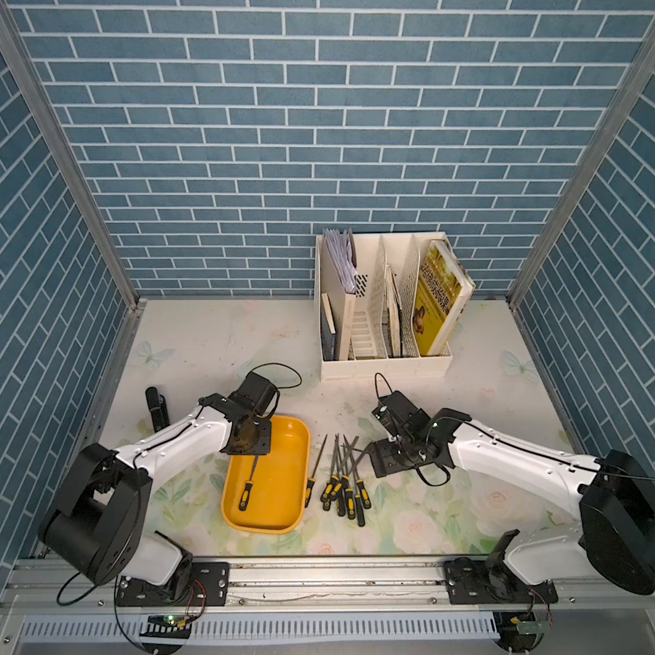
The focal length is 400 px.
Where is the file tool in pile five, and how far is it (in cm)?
(358, 507), 83.7 cm
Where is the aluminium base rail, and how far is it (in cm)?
(358, 599), 74.2 cm
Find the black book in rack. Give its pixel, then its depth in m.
(330, 341), 0.933 m
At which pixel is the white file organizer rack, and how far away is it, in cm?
(387, 310), 93.4 cm
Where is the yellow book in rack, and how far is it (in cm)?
(445, 290), 94.1 cm
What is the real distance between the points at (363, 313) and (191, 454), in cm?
75.5
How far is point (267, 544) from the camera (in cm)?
79.9
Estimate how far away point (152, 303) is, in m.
1.23
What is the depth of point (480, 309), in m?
1.22
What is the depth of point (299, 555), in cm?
79.6
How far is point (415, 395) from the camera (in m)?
1.01
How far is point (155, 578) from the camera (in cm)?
60.5
